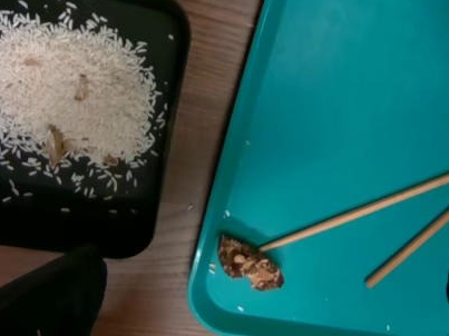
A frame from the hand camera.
From the hand's current position, the black tray at x=26, y=223 is to the left.
The along-axis distance from the fingertips to the black tray at x=26, y=223 works out to 15 centimeters.
